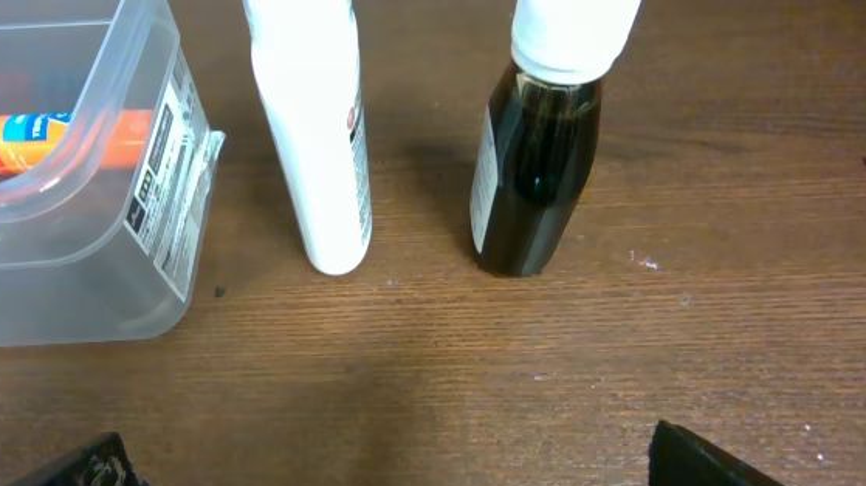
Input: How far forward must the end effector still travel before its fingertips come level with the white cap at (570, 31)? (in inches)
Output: 2.7 in.
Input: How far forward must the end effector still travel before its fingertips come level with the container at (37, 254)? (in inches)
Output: 2.3 in.
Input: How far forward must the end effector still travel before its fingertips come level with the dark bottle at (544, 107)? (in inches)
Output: 3.2 in.
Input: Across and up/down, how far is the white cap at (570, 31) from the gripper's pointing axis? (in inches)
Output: Right 2.0 in, then up 3.0 in.
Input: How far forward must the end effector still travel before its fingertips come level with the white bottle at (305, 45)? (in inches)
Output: 2.8 in.
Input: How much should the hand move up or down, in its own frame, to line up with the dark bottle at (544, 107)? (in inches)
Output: Up 2.2 in.
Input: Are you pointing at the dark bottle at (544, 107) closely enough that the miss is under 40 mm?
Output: No.
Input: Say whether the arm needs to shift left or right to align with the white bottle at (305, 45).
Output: Left!
